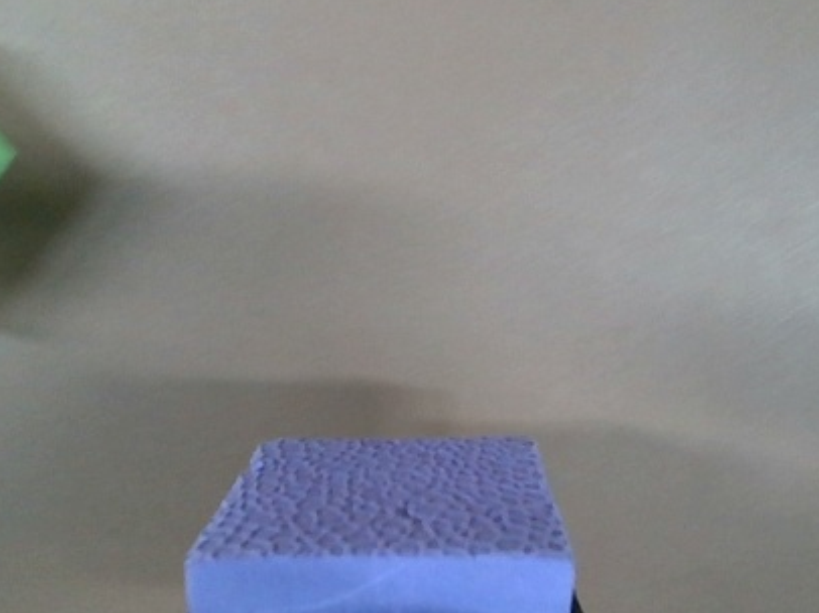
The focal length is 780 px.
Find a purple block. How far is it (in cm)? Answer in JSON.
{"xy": [382, 583], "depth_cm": 11.2}
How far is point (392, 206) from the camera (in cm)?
22.7
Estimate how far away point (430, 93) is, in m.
0.224
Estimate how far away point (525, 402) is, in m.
0.230
